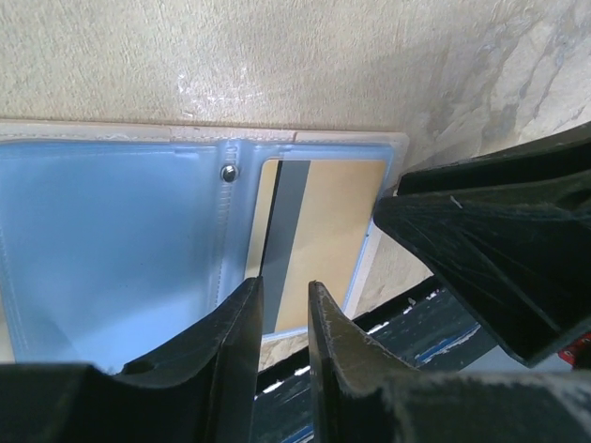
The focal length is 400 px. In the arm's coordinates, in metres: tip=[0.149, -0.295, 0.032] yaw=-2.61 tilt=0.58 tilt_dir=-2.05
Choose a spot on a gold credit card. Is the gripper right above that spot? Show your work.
Gold credit card: pixel (318, 193)
Spot straight below the gripper: (260, 256)
Error right in the image ~ 0.026 m
Error up in the image ~ 0.023 m
Image right, in the arm's axes = (cos(yaw), sin(yaw)) = (cos(-2.61), sin(-2.61)) = (-0.862, -0.507)
Image up, in the arm's axes = (-sin(yaw), cos(yaw)) = (0.507, -0.862)
Move = error right * image right + error up * image up = 0.026 * (-0.862, -0.507) + 0.023 * (0.507, -0.862) = (-0.011, -0.033) m
Goal = tip + move = (0.149, -0.295) + (-0.011, -0.033) = (0.138, -0.328) m
Length of the move = sqrt((-0.011)**2 + (-0.033)**2) = 0.035 m
Lined up (within 0.02 m)? 0.035 >= 0.02, so no
